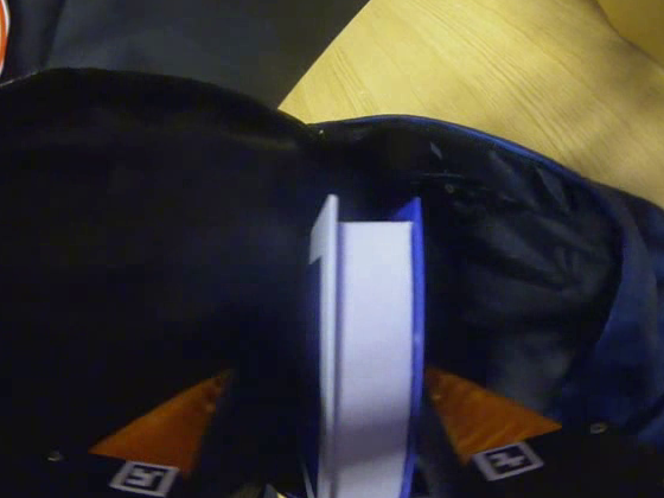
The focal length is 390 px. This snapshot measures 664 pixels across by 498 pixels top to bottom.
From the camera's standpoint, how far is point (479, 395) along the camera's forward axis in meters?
0.114

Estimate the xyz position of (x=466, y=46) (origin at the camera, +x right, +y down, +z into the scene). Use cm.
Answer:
(12.2, -19.4, 27.1)

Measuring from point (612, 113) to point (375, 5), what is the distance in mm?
310

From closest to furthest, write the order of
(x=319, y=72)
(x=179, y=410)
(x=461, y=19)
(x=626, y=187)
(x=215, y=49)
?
(x=179, y=410)
(x=626, y=187)
(x=461, y=19)
(x=215, y=49)
(x=319, y=72)

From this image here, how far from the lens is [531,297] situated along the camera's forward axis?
0.196m

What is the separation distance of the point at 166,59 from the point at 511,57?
0.334 m

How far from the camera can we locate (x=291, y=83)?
1.454 ft

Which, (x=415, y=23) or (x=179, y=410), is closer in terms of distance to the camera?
(x=179, y=410)

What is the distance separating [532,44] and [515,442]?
292mm

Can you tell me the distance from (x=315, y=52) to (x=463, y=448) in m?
0.474

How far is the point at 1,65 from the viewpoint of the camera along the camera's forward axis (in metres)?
0.243

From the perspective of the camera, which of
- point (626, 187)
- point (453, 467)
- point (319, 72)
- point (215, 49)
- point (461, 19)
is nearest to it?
point (453, 467)

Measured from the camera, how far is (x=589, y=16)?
0.178 metres

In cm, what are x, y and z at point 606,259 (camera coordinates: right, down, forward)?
(14.6, 1.1, 16.3)

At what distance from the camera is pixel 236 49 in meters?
0.357

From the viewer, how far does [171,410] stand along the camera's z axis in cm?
10.6

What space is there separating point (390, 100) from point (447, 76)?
0.069 m

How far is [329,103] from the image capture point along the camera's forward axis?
0.408m

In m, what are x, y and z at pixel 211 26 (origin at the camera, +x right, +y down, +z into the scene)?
(-0.125, -0.265, 0.321)

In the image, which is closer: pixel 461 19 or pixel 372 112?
pixel 461 19

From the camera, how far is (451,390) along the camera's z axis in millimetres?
120

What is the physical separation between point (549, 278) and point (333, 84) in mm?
339
